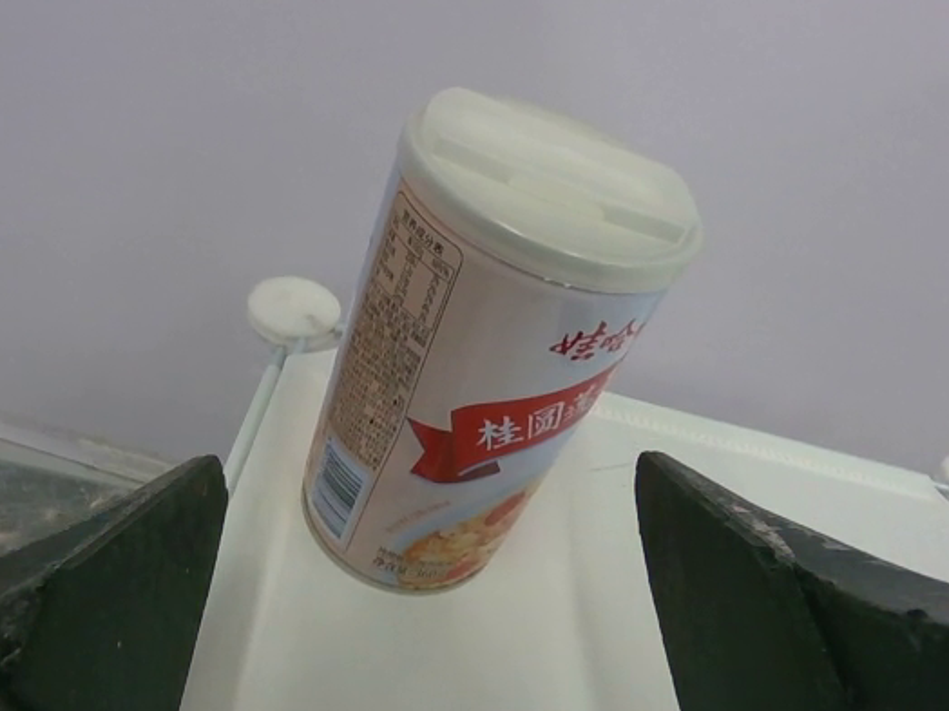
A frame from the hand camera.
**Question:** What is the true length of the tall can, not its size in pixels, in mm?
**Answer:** 130 millimetres

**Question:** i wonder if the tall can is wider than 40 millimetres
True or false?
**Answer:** true

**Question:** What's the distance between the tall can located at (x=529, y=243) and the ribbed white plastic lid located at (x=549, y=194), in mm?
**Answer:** 15 millimetres

